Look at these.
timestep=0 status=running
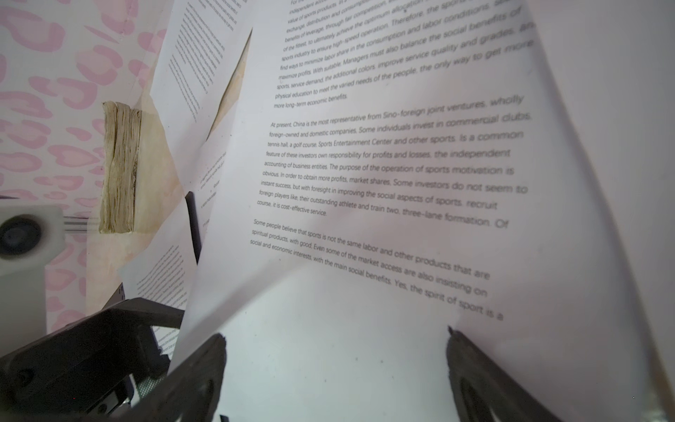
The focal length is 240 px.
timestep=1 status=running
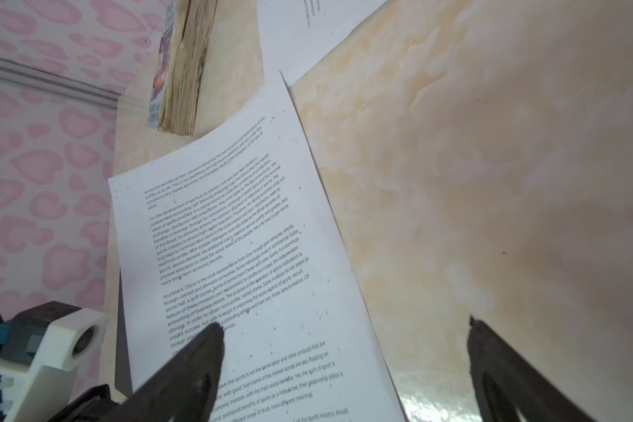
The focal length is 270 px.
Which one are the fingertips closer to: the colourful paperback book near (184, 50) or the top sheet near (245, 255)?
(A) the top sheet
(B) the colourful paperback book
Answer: A
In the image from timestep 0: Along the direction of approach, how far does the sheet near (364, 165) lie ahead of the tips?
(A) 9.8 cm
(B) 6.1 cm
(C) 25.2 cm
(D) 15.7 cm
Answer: B
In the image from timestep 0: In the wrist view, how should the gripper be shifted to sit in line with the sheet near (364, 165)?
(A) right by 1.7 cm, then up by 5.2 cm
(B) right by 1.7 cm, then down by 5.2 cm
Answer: A
